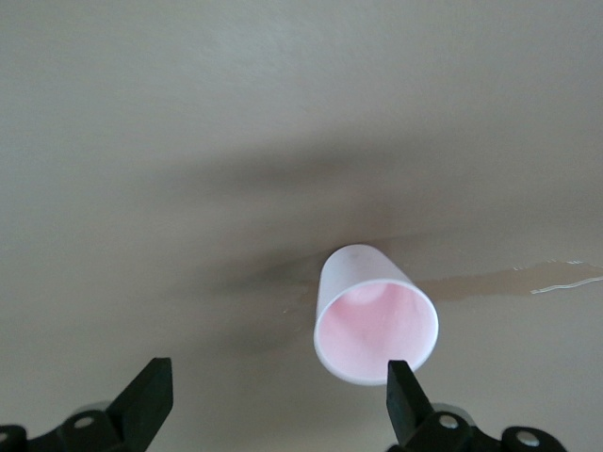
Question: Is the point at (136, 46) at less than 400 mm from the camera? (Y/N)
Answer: Y

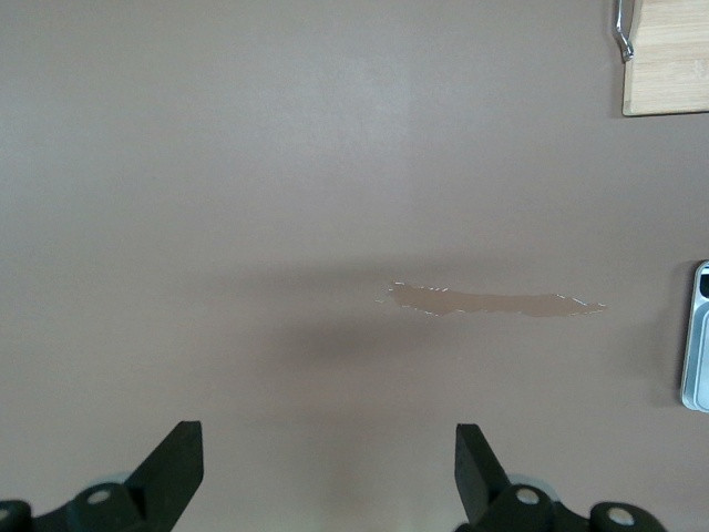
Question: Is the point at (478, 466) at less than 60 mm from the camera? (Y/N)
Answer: N

